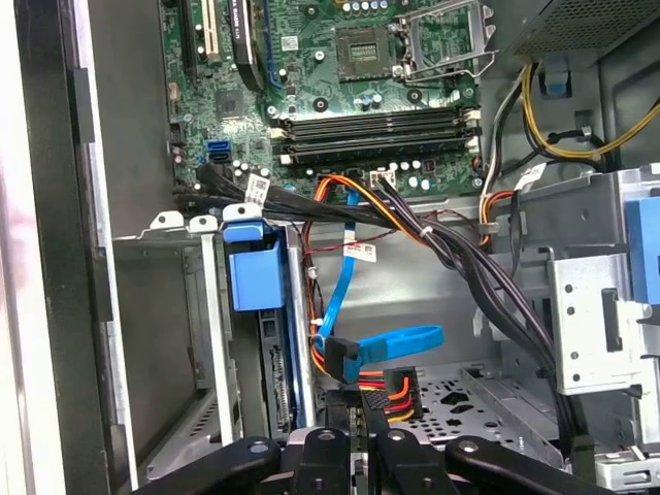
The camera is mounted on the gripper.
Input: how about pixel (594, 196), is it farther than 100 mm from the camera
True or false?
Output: true
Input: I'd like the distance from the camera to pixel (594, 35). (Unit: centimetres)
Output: 27.8 cm
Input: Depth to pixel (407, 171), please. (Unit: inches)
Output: 12.7 in
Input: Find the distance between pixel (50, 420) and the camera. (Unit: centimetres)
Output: 34.2 cm
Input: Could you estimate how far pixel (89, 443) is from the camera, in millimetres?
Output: 167 mm
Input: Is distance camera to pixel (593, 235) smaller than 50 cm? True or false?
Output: true
